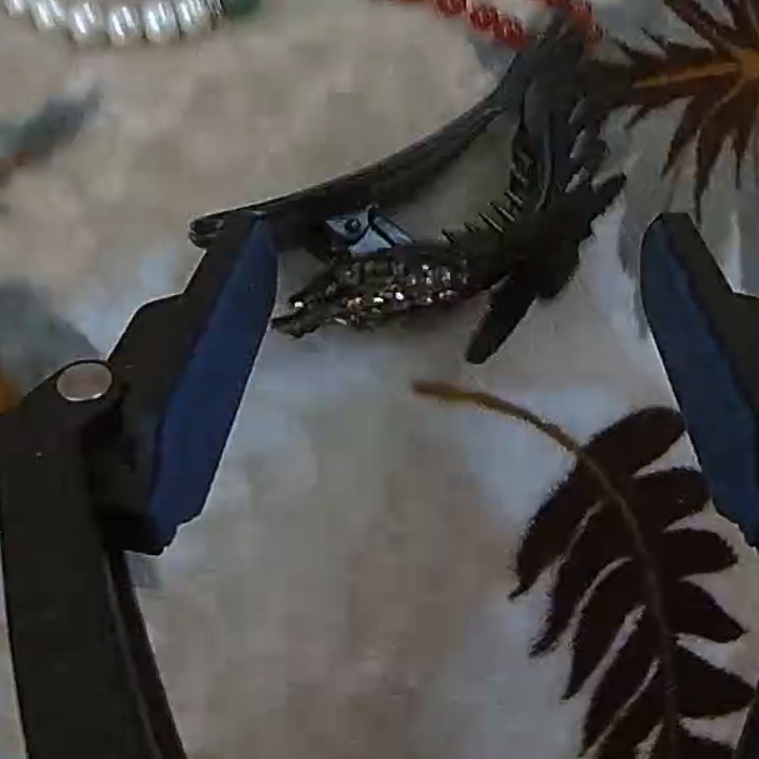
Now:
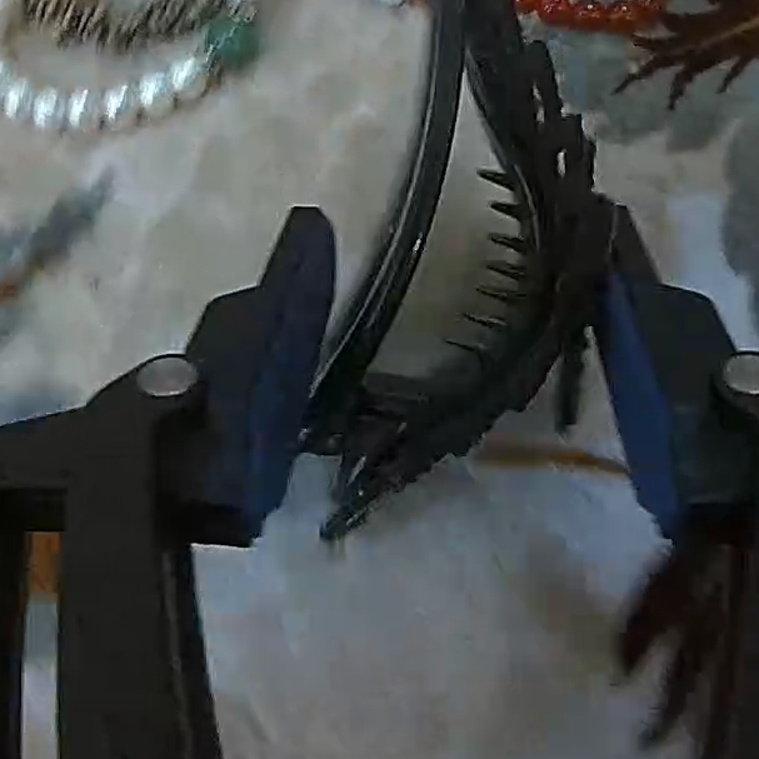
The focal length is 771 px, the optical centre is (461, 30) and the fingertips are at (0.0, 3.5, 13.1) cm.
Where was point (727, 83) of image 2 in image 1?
[631, 123]
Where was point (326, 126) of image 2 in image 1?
[310, 86]
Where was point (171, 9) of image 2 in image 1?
out of view
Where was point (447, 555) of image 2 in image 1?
[380, 474]
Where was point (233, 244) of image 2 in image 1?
[213, 177]
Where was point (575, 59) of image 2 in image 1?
[520, 78]
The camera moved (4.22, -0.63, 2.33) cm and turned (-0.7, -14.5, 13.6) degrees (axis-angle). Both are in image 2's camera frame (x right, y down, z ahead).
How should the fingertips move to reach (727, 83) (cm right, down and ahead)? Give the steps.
Same point in image 1: (631, 123)
Lens distortion: small
With the camera's turn undone = (631, 123) rotated by (0.7, 14.5, -13.6) degrees = (869, 51)
Shift in x = 869 − 727 = 142 px
Pixels from centre = 869 − 461 = 408 px
Depth = (focal length × move right − pixels from centre × move ahead) ÷ shift = (771 × 4.22 − 408 × 2.33) ÷ 142 = (3253.62 − 950.64) ÷ 142 = 2302.98 ÷ 142 = 16.2 cm
Right of the camera ≈ 5.8 cm
Down from the camera ≈ 1.2 cm
Offset = (right, down, depth) − fingertips = (5.8, 1.2, 16.2) − (0.0, 3.5, 13.1) = (5.8, -2.3, 3.1) cm
Would the fingertips close on that exact spot? no
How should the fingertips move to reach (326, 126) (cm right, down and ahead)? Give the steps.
Same point in image 1: (310, 86)
Lens distortion: small
With the camera's turn undone = (310, 86) rotated by (0.7, 14.5, -13.6) degrees = (521, 86)
Shift in x = 521 − 326 = 195 px
Pixels from centre = 521 − 461 = 60 px
Depth = (focal length × move right − pixels from centre × move ahead) ÷ shift = (771 × 4.22 − 60 × 2.33) ÷ 195 = (3253.62 − 139.8) ÷ 195 = 3113.82 ÷ 195 = 16.0 cm
Right of the camera = (x − centre x) × depth ÷ focal length = (326 − 461) × 16.0 ÷ 771 = -2.8 cm
Down from the camera = (y − centre y) × depth ÷ focal length = (126 − 30) × 16.0 ÷ 771 = 2.0 cm
Offset = (right, down, depth) − fingertips = (-2.8, 2.0, 16.0) − (0.0, 3.5, 13.1) = (-2.8, -1.5, 2.9) cm
Would the fingertips close on that exact spot? no
